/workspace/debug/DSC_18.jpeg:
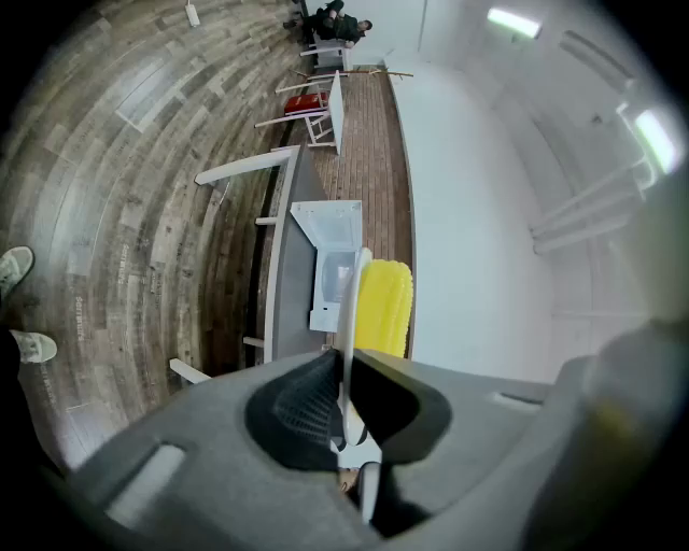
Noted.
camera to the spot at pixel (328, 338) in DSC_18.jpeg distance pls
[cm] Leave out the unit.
127
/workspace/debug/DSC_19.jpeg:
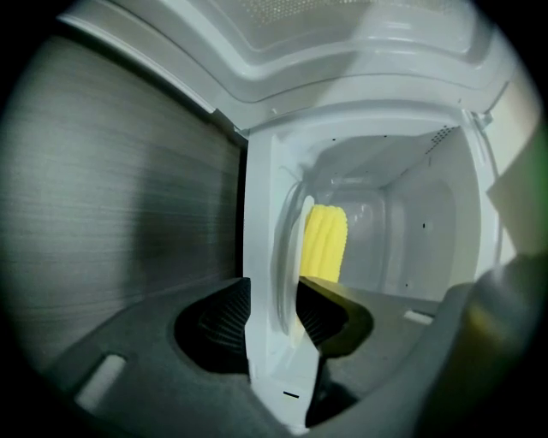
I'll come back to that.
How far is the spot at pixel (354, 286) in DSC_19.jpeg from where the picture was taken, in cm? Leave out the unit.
29
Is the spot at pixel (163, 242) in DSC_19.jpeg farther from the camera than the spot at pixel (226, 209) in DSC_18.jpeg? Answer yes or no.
No.
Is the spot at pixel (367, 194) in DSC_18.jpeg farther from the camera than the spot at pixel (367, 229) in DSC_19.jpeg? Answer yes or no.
Yes.
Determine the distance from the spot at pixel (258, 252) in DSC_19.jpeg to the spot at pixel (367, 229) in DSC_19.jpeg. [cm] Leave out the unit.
31
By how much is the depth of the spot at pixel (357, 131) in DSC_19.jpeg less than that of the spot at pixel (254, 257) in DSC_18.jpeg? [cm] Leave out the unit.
130
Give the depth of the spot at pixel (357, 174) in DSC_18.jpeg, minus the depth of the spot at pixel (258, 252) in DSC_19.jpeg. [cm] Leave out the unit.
132
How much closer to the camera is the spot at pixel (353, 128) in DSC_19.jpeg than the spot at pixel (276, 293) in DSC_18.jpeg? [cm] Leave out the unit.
42
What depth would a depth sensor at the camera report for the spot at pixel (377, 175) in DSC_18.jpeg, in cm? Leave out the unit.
141
